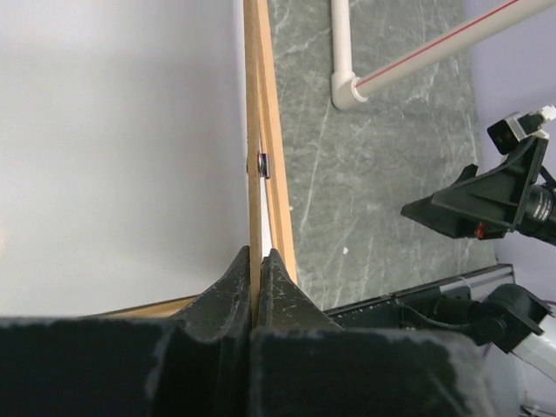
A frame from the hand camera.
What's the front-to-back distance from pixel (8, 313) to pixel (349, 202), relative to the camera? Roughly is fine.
24 centimetres

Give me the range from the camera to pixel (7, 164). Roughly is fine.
31 centimetres

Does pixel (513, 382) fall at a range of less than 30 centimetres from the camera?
no

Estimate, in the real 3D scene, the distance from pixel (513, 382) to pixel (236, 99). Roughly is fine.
77 centimetres

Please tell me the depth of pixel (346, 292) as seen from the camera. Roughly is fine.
51 centimetres

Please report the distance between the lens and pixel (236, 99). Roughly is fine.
44 centimetres

